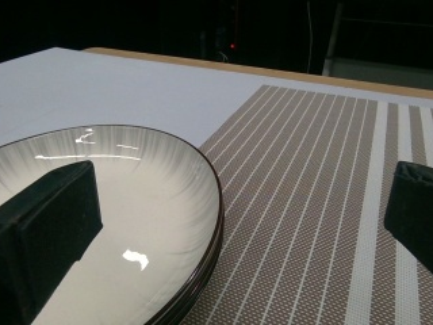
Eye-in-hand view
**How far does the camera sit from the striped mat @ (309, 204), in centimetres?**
I'd say 21.9 cm.

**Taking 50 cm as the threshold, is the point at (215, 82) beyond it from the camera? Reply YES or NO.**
NO

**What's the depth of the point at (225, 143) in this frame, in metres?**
Roughly 0.293 m.

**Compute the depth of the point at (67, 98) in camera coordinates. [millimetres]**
Somewhere near 403 mm.

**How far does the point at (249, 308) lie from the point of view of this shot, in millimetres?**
Maybe 156 mm.

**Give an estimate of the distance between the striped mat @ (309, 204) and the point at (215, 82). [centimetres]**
Approximately 26.8 cm.

